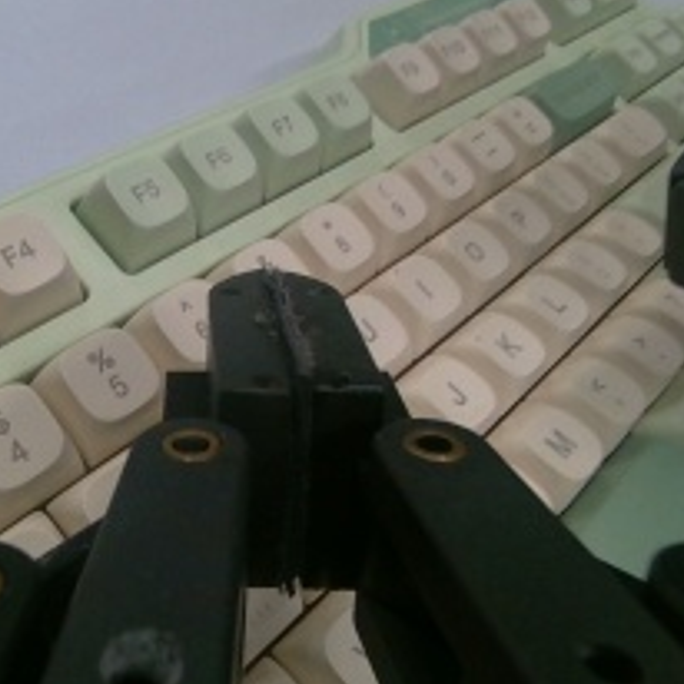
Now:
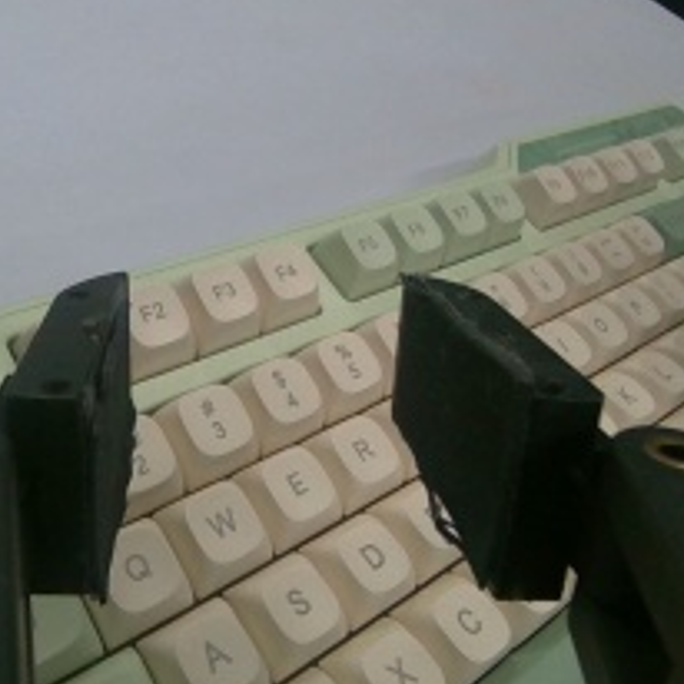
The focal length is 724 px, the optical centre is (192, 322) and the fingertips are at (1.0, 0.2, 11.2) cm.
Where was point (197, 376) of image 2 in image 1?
out of view
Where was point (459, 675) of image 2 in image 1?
out of view
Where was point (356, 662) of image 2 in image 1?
out of view
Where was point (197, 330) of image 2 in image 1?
out of view
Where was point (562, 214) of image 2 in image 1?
[424, 107]
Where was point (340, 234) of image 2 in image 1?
[103, 184]
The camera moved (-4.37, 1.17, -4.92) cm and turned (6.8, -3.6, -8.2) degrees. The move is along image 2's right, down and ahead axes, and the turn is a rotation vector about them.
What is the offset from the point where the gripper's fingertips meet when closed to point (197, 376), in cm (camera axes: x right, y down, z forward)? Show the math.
Match in image 1: out of view, so can't triangulate
Depth by eye ≈ 15.9 cm
Right of the camera = (x − centre x) × depth / focal length = (197 − 192) × 15.9 / 724 = 0.1 cm
Down from the camera = (y − centre y) × depth / focal length = (376 − 322) × 15.9 / 724 = 1.2 cm
From the fingertips = (right, down, depth) − fingertips = (0.1, 1.2, 15.9) − (1.0, 0.2, 11.2) = (-0.9, 1.0, 4.7) cm
If I closed now, would that point be between the fingertips? no
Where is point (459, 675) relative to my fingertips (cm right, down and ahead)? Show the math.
Match in image 1: out of view, so can't triangulate
Depth by eye ≈ 12.9 cm
Right of the camera = (x − centre x) × depth / focal length = (459 − 192) × 12.9 / 724 = 4.8 cm
Down from the camera = (y − centre y) × depth / focal length = (675 − 322) × 12.9 / 724 = 6.3 cm
From the fingertips = (right, down, depth) − fingertips = (4.8, 6.3, 12.9) − (1.0, 0.2, 11.2) = (3.8, 6.1, 1.7) cm
If I closed now, would that point be between the fingertips? no
